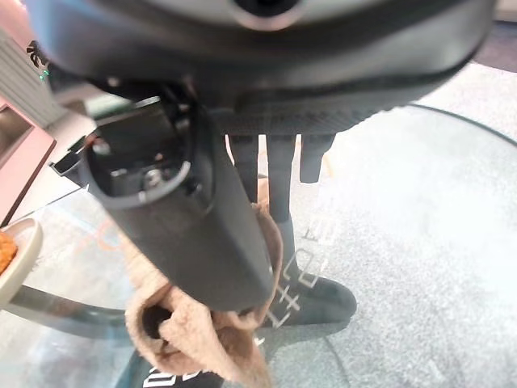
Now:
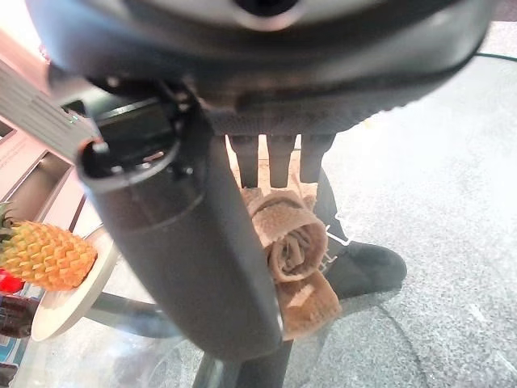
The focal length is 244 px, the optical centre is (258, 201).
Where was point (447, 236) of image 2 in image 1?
[400, 276]
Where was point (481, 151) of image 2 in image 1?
[446, 195]
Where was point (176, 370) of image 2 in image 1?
[107, 377]
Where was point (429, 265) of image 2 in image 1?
[379, 303]
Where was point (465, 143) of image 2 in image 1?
[433, 183]
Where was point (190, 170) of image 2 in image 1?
moved
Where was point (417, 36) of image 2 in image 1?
on the gripper
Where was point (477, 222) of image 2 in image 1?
[431, 267]
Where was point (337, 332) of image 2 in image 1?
[279, 360]
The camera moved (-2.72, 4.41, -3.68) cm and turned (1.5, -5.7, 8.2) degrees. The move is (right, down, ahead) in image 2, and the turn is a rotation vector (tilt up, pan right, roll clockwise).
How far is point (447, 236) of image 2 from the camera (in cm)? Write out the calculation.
In image 1: (400, 276)
Lens distortion: small
Corrected for the turn = (400, 276) rotated by (-1.5, 5.7, -8.2) degrees = (447, 264)
Shift in y = 264 - 236 = 28 px
Pixels from centre = 264 - 201 = 63 px
Depth = (focal length * move down - pixels from centre * move ahead) / shift = (244 * 4.41 - 63 * (-3.68)) / 28 = (1076.04 - (-231.84)) / 28 = 1307.88 / 28 = 46.7 cm
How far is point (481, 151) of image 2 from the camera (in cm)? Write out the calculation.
In image 1: (446, 195)
Lens distortion: small
Corrected for the turn = (446, 195) rotated by (-1.5, 5.7, -8.2) degrees = (485, 170)
Shift in y = 170 - 151 = 19 px
Pixels from centre = 170 - 201 = -31 px
Depth = (focal length * move down - pixels from centre * move ahead) / shift = (244 * 4.41 - (-31) * (-3.68)) / 19 = (1076.04 - 114.08) / 19 = 961.96 / 19 = 50.6 cm
